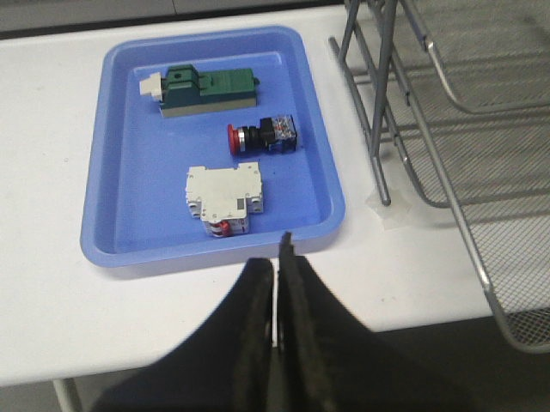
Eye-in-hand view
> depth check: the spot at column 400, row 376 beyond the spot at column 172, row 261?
no
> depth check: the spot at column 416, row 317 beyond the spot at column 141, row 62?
no
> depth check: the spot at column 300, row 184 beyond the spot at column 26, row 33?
no
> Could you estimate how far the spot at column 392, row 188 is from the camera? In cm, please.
46.3
